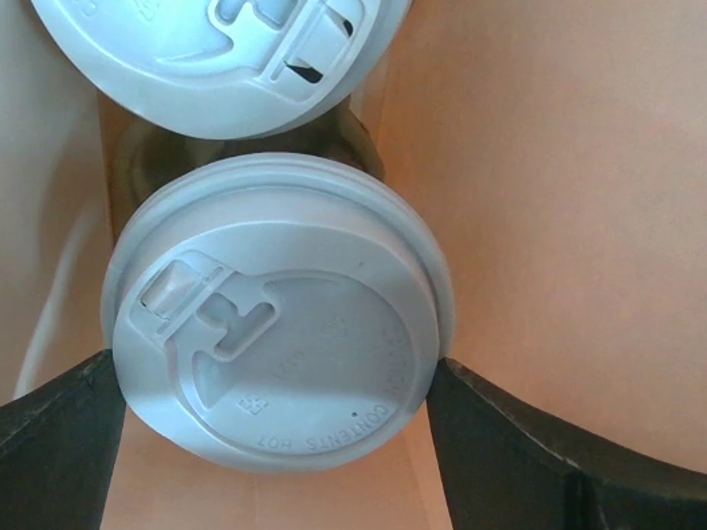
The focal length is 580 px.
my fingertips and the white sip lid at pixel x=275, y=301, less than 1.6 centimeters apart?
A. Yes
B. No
B. No

